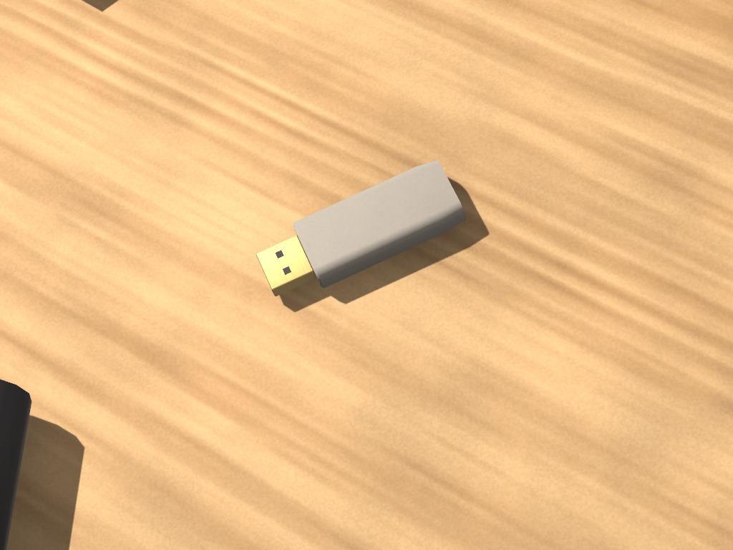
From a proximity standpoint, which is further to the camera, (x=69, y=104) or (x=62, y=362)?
(x=69, y=104)

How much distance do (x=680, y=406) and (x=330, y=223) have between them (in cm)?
10.1

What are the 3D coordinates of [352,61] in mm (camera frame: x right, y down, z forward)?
(-4, -60, 438)

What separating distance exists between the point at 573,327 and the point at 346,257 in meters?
0.061

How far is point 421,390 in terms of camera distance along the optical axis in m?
0.392

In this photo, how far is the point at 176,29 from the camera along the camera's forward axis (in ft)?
1.484

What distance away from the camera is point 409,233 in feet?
1.318

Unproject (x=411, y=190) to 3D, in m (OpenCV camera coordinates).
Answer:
(0.012, -0.022, 0.406)

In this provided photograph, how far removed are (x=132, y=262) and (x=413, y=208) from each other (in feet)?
0.257

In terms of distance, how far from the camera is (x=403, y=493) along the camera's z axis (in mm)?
381

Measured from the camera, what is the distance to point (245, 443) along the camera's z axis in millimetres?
393

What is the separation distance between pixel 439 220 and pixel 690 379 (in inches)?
2.95

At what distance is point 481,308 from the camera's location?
399 millimetres

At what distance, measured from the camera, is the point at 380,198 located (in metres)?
0.407

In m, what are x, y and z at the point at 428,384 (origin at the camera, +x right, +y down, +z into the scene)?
(0.016, 0.028, 0.392)

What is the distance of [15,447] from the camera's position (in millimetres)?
387

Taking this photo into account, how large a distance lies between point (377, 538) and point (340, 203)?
88 millimetres

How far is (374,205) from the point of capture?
406 mm
